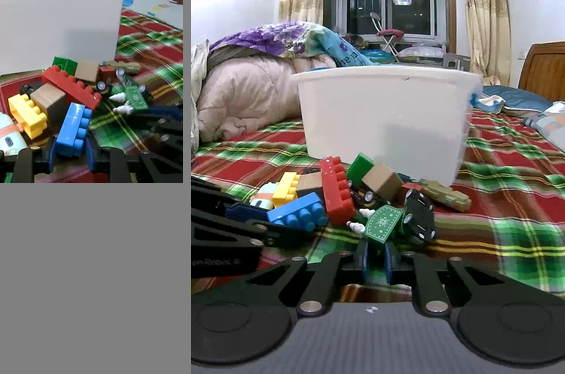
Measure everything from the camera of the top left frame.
Prompt: What distance is there between the white tub @ column 45, row 28 and the yellow brick @ column 26, row 113 in inches? No need to be exact. Leave out the unit.
Response: 5

Prompt: Is the yellow brick @ column 26, row 113's width bigger than 2in? Answer yes or no.
Response: no

Prompt: What's the z-distance of the red brick @ column 73, row 86 from the camera in inches? No need to be exact. Leave out the unit.
Response: 7

Prompt: For this photo, is the white tub @ column 45, row 28 or the blue brick @ column 74, row 130 closer to the camera?
Response: blue brick

